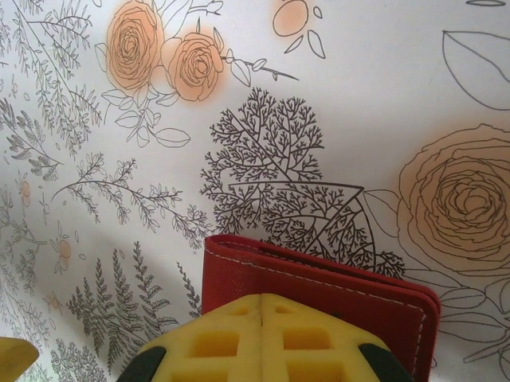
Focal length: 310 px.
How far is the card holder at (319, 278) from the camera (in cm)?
9.3
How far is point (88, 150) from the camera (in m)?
0.167
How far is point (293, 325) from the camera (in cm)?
7.1
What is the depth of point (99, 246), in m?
0.171
